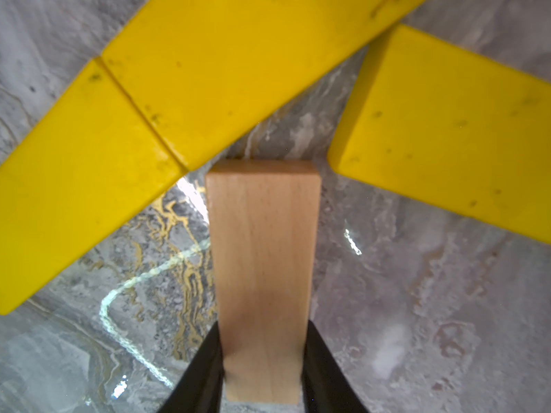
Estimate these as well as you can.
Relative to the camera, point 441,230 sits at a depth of 0.080 meters.
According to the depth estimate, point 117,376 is 0.115 meters from the camera.
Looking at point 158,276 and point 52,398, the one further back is point 52,398.
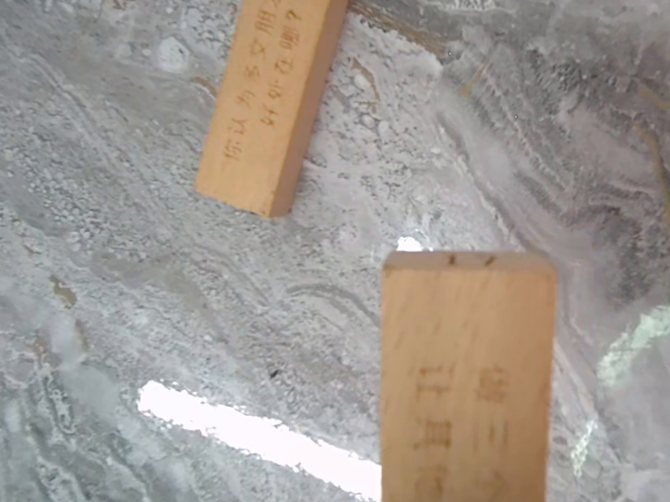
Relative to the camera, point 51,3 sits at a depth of 0.199 meters.
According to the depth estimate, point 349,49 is 0.169 meters from the camera.
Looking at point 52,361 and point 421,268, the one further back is point 52,361.
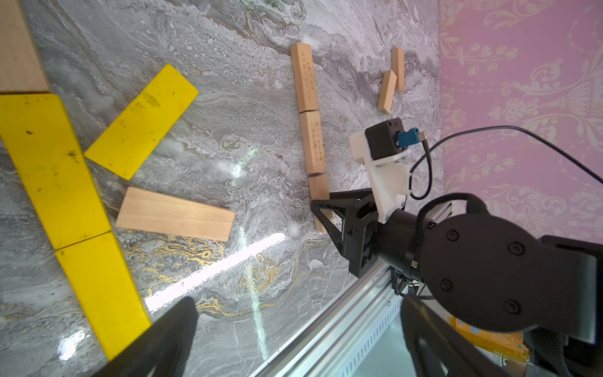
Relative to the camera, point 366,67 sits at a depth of 0.372 meters.
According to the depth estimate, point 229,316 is 0.231 meters from the camera.
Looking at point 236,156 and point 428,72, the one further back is point 428,72.
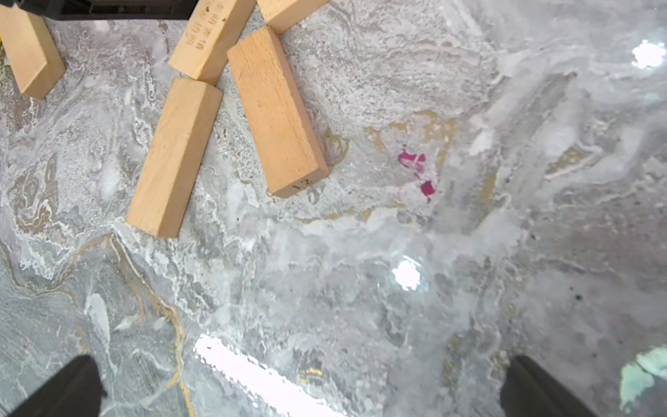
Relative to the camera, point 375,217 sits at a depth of 0.178 meters.
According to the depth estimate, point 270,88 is 0.186 meters from the camera.
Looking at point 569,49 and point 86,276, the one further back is point 86,276.
